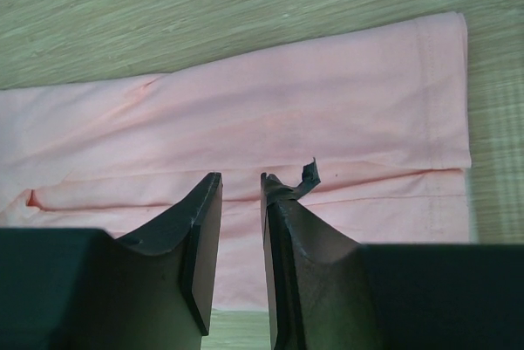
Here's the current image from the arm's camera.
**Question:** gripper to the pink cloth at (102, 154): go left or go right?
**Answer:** left

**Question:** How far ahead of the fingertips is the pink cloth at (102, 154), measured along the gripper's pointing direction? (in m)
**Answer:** 0.123 meters

